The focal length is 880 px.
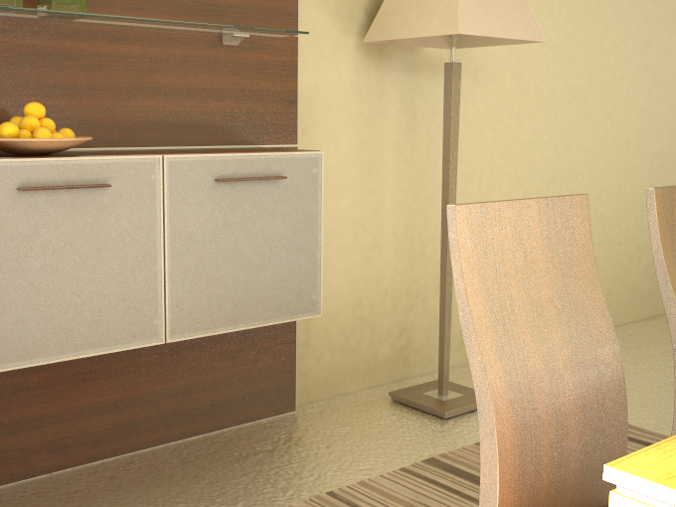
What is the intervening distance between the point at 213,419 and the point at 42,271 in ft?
3.52

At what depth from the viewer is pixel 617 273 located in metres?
4.93

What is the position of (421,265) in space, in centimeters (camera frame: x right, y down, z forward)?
(36, 5, 389)

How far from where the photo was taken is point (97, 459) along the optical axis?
2930 mm

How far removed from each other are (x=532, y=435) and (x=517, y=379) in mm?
94

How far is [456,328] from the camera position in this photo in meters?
4.10

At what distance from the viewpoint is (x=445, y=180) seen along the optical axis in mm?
3473

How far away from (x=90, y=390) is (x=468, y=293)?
1.86 metres

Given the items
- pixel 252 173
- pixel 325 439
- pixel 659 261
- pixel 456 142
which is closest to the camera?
pixel 659 261

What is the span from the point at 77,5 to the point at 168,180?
0.56m

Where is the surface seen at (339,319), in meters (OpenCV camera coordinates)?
(0.01, 0.27, 3.62)

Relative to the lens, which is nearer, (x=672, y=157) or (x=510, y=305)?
(x=510, y=305)

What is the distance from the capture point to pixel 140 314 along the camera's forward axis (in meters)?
2.58

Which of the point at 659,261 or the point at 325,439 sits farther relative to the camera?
the point at 325,439

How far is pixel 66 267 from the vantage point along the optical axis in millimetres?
2409

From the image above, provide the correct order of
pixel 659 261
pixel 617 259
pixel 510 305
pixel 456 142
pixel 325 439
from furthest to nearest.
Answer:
pixel 617 259 > pixel 456 142 > pixel 325 439 > pixel 659 261 > pixel 510 305

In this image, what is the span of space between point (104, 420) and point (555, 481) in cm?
187

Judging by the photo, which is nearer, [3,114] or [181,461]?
[3,114]

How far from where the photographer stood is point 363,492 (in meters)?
2.74

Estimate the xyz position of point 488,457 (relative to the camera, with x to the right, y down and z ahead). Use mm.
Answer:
(229, 312, 1361)

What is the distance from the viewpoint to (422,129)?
3798mm

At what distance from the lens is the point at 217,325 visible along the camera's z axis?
2.76 metres

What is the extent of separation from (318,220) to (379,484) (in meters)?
0.88
